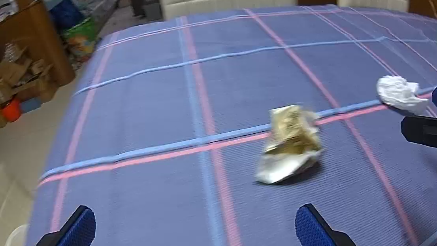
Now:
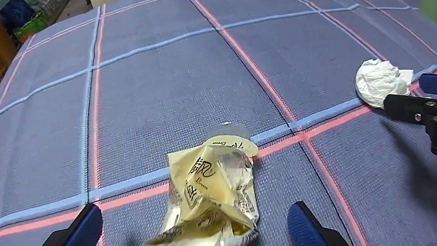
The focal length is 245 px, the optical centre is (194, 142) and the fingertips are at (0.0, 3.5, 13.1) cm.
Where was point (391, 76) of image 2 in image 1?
[400, 84]
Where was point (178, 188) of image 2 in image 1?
[277, 127]
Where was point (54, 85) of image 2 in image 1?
[155, 70]
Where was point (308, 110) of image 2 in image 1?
[347, 102]
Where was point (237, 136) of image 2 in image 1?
[306, 109]
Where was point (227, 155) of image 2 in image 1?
[305, 113]
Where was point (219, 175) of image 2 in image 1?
[303, 120]
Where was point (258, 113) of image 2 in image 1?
[316, 101]
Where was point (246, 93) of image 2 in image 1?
[307, 89]
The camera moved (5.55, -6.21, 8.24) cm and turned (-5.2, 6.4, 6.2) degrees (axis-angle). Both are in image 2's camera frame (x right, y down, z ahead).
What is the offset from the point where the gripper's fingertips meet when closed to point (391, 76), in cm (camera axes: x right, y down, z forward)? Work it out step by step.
Match in image 1: (400, 84)
Lens distortion: too large to triangulate
Depth ≈ 14.4 cm
Right of the camera ≈ 15.9 cm
Down from the camera ≈ -5.3 cm
From the fingertips = (right, down, depth) − fingertips = (15.9, -5.3, 14.4) − (0.0, 3.5, 13.1) = (15.9, -8.8, 1.3) cm
Would the fingertips close on that exact spot? no
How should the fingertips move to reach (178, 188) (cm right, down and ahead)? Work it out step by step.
Match in image 1: (277, 127)
Lens distortion: small
Corrected for the turn = (277, 127) rotated by (5.2, -6.4, -6.2) degrees = (245, 98)
Disparity in y = 98 − 188 = -90 px
Pixels from centre = 98 − 142 = -44 px
Depth = (focal length × move down − pixels from centre × move ahead) / disparity = (245 × (-6.21) − (-44) × 8.24) / (-90) = (-1521.45 − (-362.56)) / (-90) = -1158.89 / (-90) = 12.9 cm
Right of the camera = (x − centre x) × depth / focal length = (178 − 194) × 12.9 / 245 = -0.8 cm
Down from the camera = (y − centre y) × depth / focal length = (188 − 142) × 12.9 / 245 = 2.4 cm
From the fingertips = (right, down, depth) − fingertips = (-0.8, 2.4, 12.9) − (0.0, 3.5, 13.1) = (-0.8, -1.1, -0.2) cm
Would the fingertips close on that exact spot? maybe
